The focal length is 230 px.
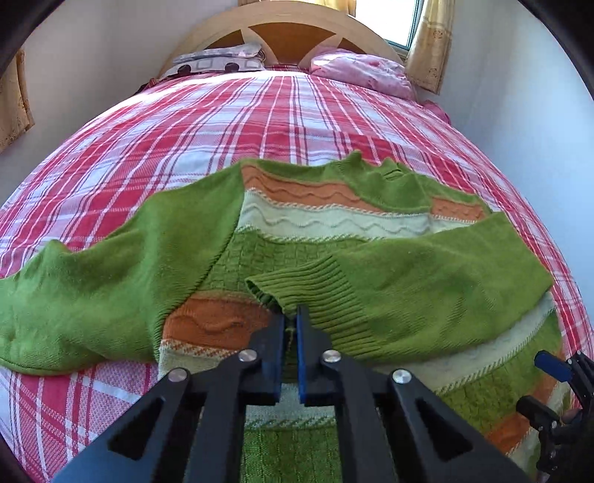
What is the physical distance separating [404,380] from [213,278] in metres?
0.116

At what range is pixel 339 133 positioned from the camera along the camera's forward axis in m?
0.315

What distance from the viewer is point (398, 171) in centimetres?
24.0

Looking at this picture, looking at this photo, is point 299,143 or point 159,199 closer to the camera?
point 159,199

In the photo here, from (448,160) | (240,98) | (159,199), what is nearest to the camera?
(159,199)

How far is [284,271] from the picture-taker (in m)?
0.138

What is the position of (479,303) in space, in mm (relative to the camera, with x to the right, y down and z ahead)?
(148, 39, 127)

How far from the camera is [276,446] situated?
81 millimetres

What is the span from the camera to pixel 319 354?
79mm

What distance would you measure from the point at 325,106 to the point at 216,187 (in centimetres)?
41.4

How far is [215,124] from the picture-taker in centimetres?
30.9

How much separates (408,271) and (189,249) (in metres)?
0.155

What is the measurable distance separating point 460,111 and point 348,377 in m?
2.270

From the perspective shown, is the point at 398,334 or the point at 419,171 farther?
the point at 419,171

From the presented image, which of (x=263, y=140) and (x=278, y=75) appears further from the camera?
(x=278, y=75)

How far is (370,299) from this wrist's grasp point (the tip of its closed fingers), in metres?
0.050

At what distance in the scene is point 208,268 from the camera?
0.139 m

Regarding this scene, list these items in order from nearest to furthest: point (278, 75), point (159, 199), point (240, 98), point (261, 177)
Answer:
1. point (159, 199)
2. point (261, 177)
3. point (240, 98)
4. point (278, 75)

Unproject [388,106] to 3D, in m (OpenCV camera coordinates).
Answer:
(0.338, -0.502, 0.606)

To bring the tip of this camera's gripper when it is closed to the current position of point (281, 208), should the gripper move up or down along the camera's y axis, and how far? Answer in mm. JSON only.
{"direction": "up", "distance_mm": 72}

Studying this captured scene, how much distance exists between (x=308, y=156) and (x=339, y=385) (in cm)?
26.2

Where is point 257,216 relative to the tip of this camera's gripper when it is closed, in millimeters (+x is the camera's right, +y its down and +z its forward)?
(-24, -63, 41)

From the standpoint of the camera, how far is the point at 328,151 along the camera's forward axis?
0.281 m

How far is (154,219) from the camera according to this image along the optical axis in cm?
15.8

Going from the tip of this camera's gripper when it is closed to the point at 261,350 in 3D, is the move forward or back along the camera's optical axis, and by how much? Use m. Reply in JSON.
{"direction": "back", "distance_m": 0.048}

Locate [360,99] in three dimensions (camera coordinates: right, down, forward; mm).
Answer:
(226, -492, 580)

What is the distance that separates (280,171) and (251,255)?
108 millimetres
